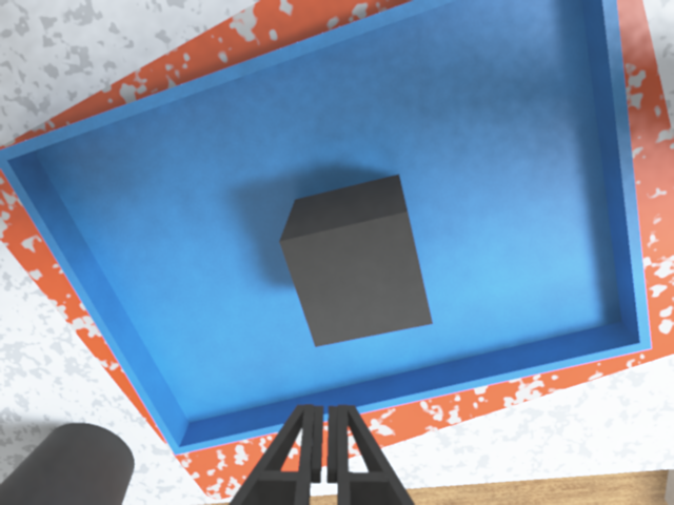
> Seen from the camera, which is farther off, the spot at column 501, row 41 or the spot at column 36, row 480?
spot at column 36, row 480
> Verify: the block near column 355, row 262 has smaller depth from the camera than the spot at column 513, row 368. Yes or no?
Yes
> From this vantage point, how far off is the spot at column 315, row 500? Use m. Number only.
1.683
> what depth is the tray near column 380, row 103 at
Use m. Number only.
0.227
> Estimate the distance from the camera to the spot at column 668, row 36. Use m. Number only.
0.213
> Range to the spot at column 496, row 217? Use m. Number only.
0.246
